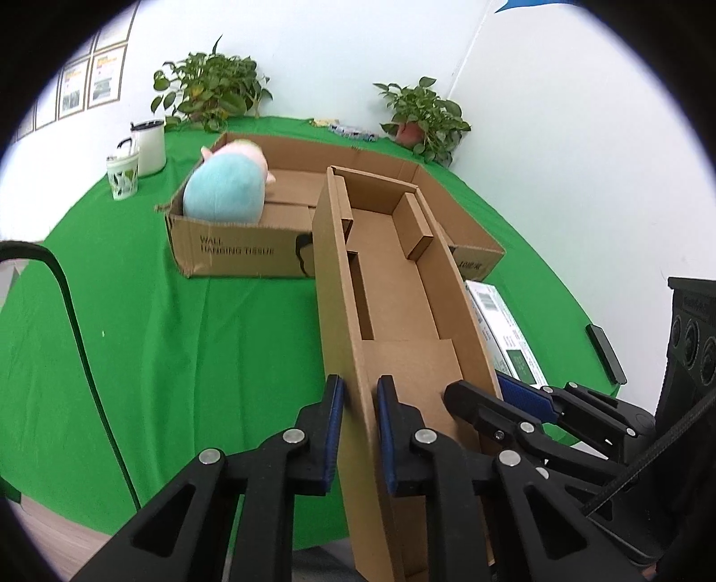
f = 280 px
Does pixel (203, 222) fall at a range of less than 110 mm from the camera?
nope
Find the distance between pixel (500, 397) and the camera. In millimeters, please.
129
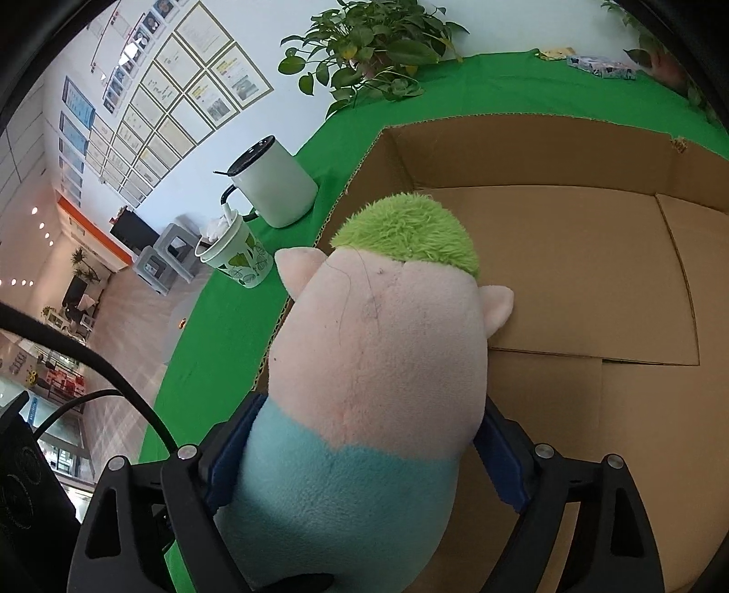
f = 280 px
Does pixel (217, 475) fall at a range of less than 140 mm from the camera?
yep
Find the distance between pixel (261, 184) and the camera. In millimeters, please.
297
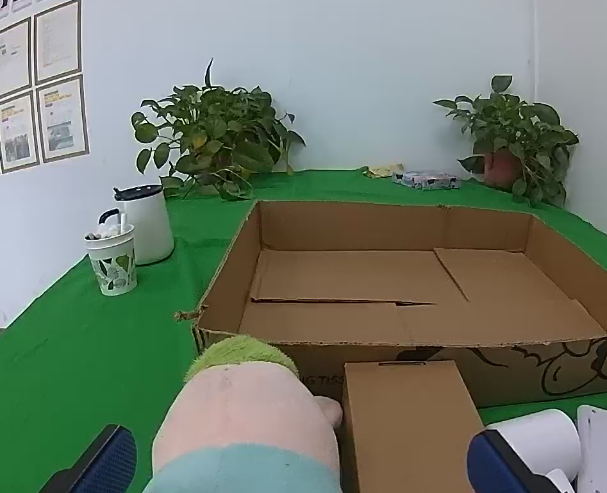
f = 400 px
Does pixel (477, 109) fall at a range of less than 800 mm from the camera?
nope
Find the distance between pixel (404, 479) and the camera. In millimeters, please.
159
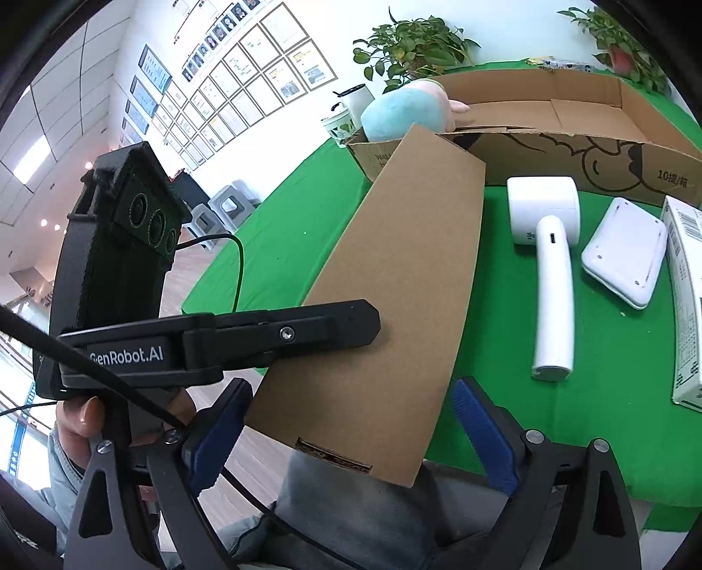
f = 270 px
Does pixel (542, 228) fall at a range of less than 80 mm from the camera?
nope
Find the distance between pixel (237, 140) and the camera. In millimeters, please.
1959
